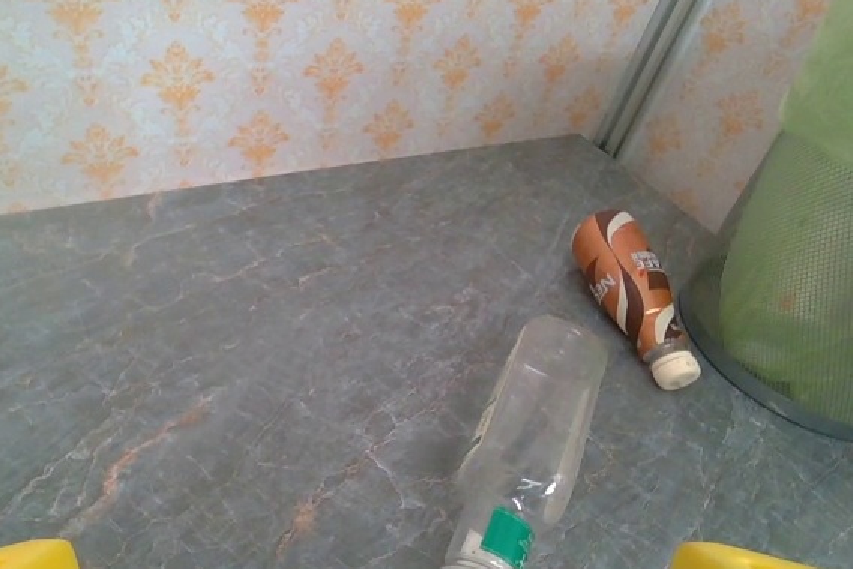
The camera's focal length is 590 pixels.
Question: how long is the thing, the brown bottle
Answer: 164 mm.

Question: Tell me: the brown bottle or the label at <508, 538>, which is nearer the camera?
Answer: The label.

